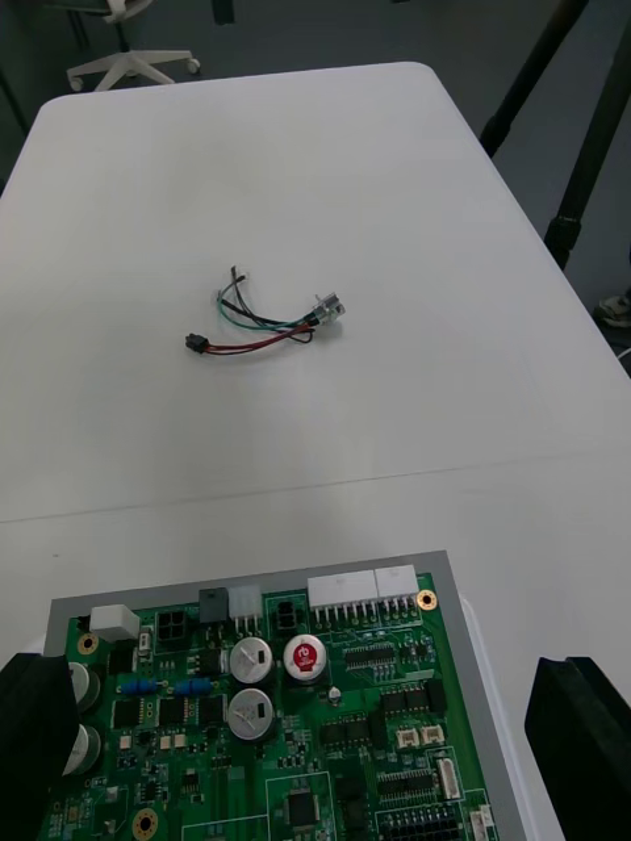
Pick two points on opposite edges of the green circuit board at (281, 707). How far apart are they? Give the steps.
Real size ≈ 15.9 cm
Opposite edges: (91, 707), (464, 707)
Size in the image = 464 − 91 = 373 px
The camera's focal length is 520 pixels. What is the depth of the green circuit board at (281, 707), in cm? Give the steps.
Distance from the camera = focal length × real size / size in the image = 520 × 15.9 / 373 = 22.2 cm
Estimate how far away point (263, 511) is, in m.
0.430
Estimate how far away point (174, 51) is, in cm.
284.8
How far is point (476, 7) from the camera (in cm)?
320.3
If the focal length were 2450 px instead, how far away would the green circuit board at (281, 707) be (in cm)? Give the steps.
Distance from the camera = focal length × real size / size in the image = 2450 × 15.9 / 373 = 104.4 cm
